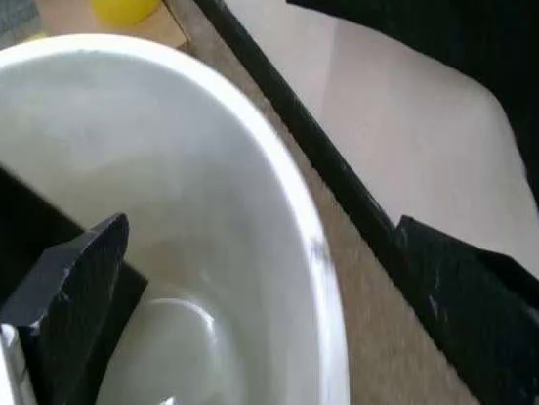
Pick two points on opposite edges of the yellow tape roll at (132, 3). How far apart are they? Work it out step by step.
True size ≈ 10.4 cm
Opposite edges: (91, 3), (158, 3)
Apparent size = 158 - 91 = 67 px
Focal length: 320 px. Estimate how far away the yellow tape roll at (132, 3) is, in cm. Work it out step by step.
Distance from the camera = focal length * true size / apparent size = 320 * 10.4 / 67 = 49.7 cm
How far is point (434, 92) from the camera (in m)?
0.266
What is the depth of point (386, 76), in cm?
30.3
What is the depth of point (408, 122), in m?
0.300
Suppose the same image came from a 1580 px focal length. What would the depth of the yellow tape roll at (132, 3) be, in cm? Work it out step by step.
Distance from the camera = focal length * true size / apparent size = 1580 * 10.4 / 67 = 245.3 cm
